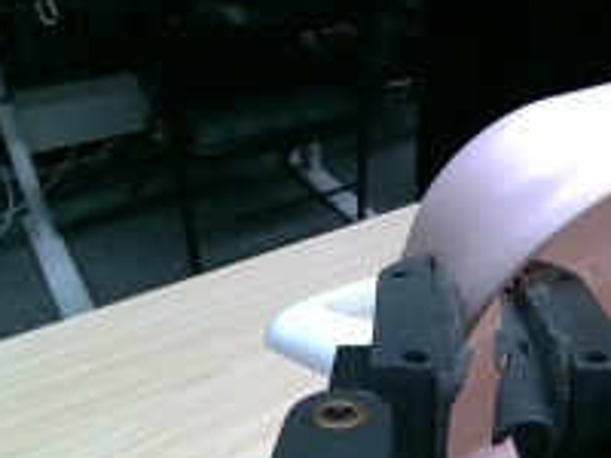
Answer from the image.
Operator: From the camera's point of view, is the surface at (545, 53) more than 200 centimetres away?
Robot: no
